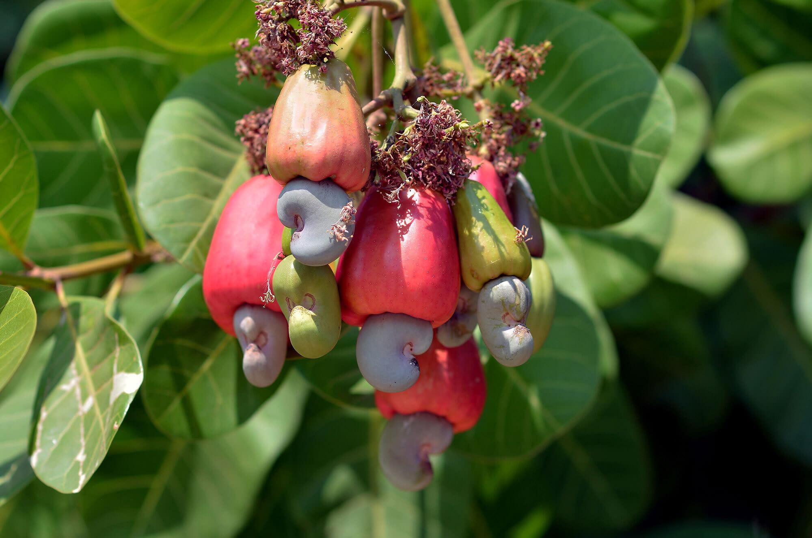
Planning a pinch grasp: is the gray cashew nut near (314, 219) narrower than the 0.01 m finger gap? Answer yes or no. no
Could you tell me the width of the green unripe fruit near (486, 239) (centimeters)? 2.3
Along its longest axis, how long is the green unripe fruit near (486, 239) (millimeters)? 39
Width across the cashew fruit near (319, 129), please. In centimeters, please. 4.1
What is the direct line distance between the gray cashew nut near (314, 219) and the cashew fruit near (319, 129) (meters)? 0.032
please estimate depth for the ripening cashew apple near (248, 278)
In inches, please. 15.8
